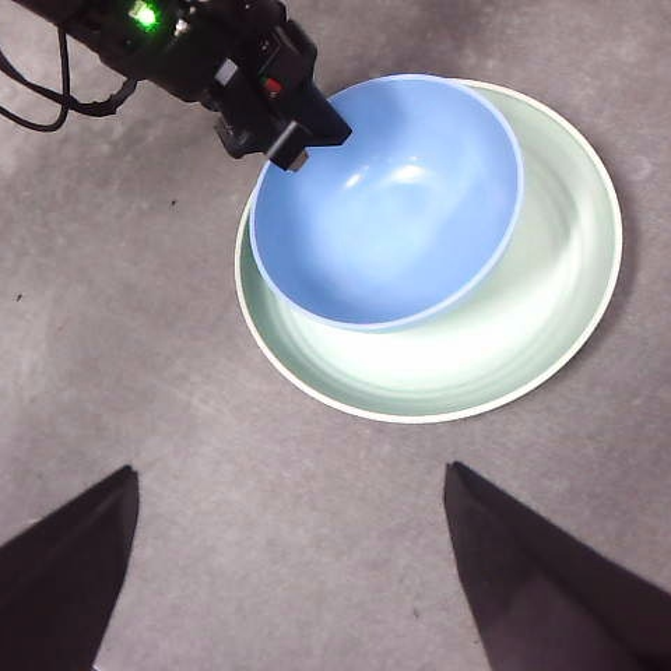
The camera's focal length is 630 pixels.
- What horizontal direction, left or right, takes the plate at (503, 343) to the bowl at (392, 196) in this picture? Return JSON.
- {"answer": "left"}
- If the gripper moves 10 cm straight forward, do its fingertips overshoot the position level with the plate at (503, 343)? Return JSON.
- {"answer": false}
- Does the bowl at (392, 196) need to move down or up in the image so that it reaches the plate at (503, 343)? Return JSON.
- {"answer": "down"}
- Would the fingertips end up short of the bowl at (392, 196) if the gripper moved forward exactly 20 cm? Return JSON.
- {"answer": true}
